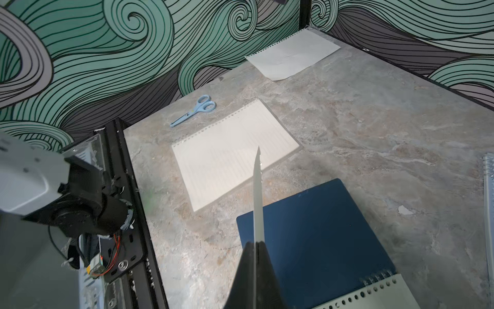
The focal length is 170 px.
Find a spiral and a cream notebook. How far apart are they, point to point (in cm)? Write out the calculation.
Spiral: pixel (242, 17), depth ≈ 54.8 cm
Cream notebook: pixel (215, 155), depth ≈ 40.4 cm
Difference across the image ≈ 40.7 cm
Depth difference = 54.8 − 40.4 = 14.4 cm
Distance = √(difference across the image² + depth difference²) = √(40.7² + 14.4²) = 43.2 cm
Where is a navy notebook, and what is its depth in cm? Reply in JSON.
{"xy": [326, 251], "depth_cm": 28.1}
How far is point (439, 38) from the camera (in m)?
0.397
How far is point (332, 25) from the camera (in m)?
0.590
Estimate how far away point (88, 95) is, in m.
0.463
